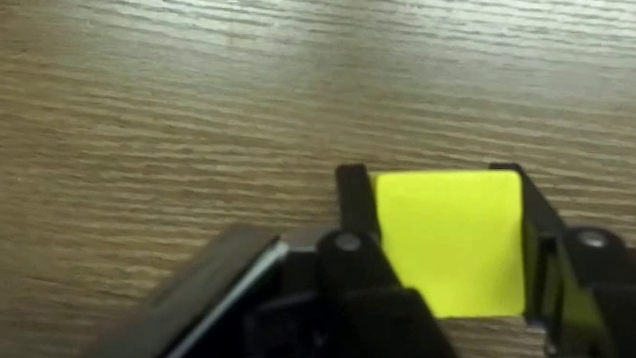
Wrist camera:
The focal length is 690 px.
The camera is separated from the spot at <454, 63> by 22.5 centimeters.
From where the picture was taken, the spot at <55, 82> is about 22.4 centimeters away.
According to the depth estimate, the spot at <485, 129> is 22.6 centimeters from the camera.
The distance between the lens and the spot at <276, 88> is 22.9 centimeters.
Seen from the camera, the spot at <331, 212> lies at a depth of 22.9 centimeters.
